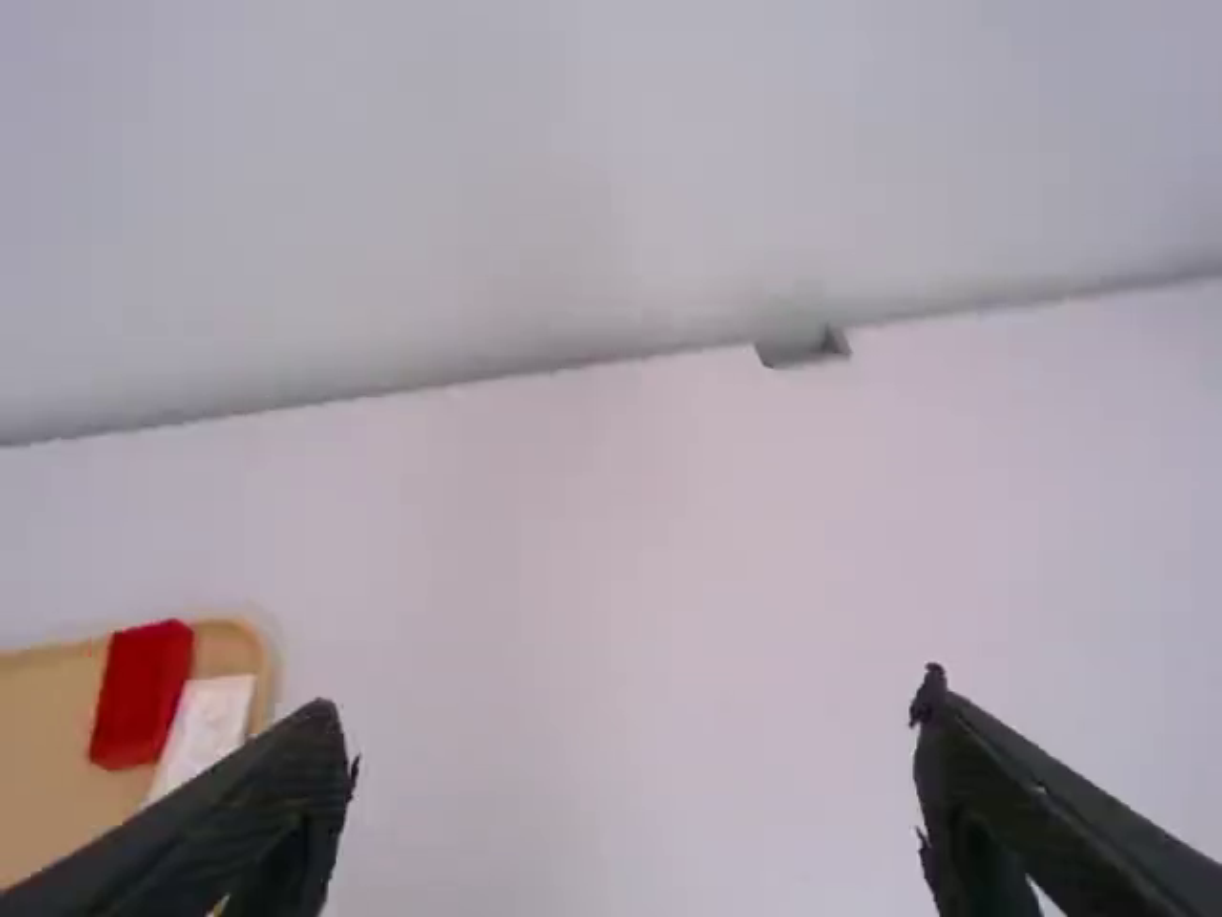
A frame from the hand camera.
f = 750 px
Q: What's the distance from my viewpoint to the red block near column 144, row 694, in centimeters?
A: 34.9 centimeters
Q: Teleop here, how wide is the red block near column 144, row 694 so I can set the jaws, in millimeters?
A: 37 millimeters
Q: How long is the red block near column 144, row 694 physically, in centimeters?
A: 6.8 centimeters
